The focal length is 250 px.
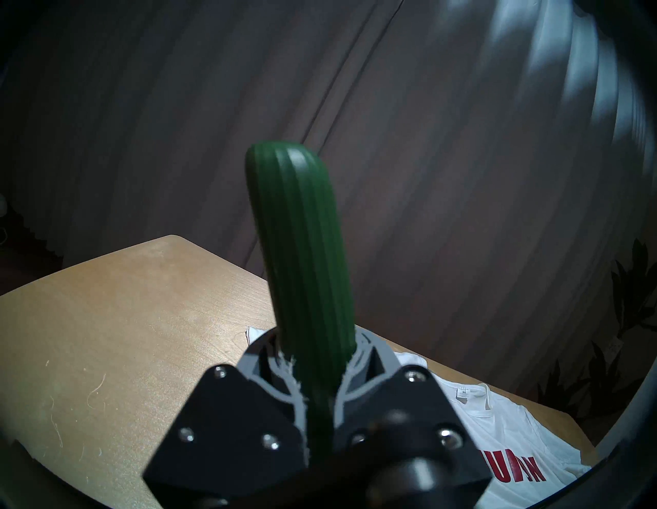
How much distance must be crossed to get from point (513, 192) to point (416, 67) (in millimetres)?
661

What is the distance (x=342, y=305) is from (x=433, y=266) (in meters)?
1.102

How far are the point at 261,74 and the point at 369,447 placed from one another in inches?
45.11

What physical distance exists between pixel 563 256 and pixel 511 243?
0.314 meters

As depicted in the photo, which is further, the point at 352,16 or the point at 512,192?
the point at 512,192

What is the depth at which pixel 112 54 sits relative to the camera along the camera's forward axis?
84.4 centimetres

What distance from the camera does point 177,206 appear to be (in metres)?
1.016

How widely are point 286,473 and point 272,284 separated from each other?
0.056 meters

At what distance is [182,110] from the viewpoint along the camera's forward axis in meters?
0.922

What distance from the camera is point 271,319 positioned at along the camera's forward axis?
0.379m

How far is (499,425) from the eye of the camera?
0.373 m

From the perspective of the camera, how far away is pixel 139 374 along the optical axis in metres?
0.196

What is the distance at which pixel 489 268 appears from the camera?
1056mm

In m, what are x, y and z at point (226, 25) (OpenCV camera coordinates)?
(-0.388, -0.918, 0.840)

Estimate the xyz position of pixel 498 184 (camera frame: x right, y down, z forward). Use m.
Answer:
(0.747, -0.292, 0.981)

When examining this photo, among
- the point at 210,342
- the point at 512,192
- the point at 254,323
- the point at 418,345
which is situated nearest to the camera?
the point at 210,342

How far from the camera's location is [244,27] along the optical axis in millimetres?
845

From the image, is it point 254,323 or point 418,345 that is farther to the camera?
point 418,345

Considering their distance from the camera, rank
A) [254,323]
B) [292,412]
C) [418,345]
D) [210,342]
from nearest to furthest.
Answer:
[292,412] < [210,342] < [254,323] < [418,345]

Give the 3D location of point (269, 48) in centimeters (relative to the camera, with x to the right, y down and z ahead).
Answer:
(-20.8, -79.5, 86.8)

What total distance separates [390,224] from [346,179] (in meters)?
0.264

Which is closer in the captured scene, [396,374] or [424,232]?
[396,374]

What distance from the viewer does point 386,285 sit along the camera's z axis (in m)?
1.115
